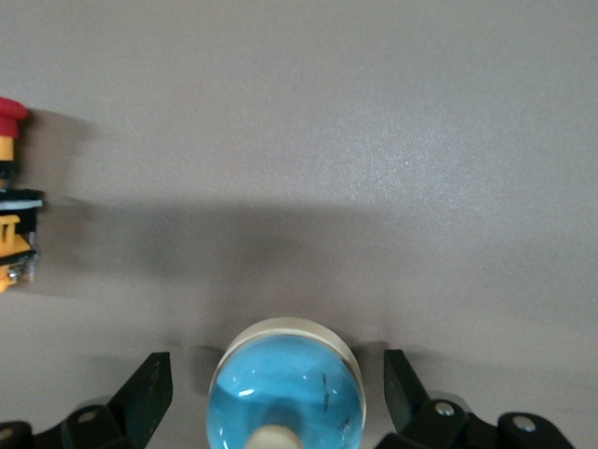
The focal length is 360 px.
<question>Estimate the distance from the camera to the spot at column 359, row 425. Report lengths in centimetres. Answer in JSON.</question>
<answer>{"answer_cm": 12.9}</answer>
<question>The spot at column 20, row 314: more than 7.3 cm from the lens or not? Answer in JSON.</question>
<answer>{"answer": true}</answer>
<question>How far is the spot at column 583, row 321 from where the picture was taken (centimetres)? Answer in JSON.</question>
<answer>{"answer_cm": 14.6}</answer>
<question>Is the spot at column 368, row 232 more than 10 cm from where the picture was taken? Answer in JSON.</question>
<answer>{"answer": true}</answer>
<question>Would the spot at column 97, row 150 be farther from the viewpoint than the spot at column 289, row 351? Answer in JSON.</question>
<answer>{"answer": true}</answer>
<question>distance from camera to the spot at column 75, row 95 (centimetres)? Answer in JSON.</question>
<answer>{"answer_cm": 15.1}</answer>
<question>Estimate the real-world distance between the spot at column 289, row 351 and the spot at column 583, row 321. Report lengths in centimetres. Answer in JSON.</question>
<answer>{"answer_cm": 12.1}</answer>
